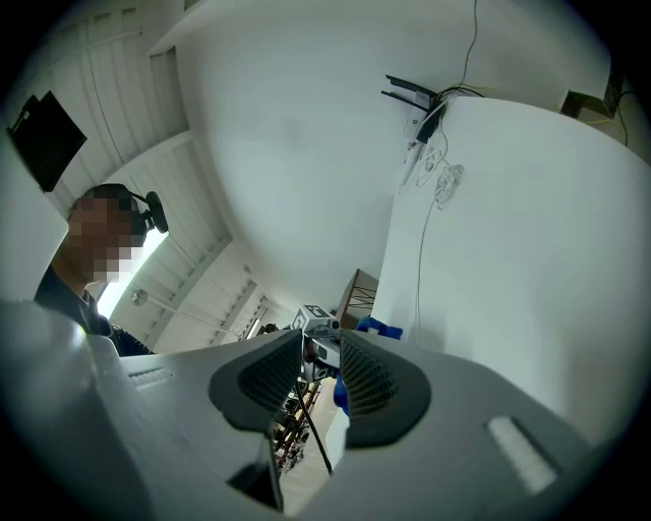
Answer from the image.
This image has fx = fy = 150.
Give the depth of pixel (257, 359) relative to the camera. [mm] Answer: 61 mm from the camera.
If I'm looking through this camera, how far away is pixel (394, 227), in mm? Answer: 636 mm, roughly.
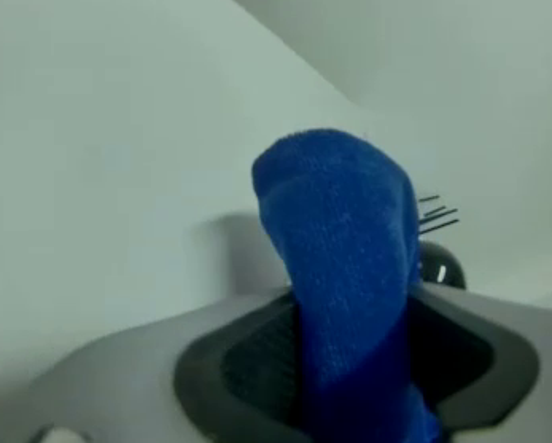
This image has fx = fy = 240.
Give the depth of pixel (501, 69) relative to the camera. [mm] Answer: 572 mm from the camera.
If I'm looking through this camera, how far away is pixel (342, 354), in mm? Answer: 87 mm, roughly.
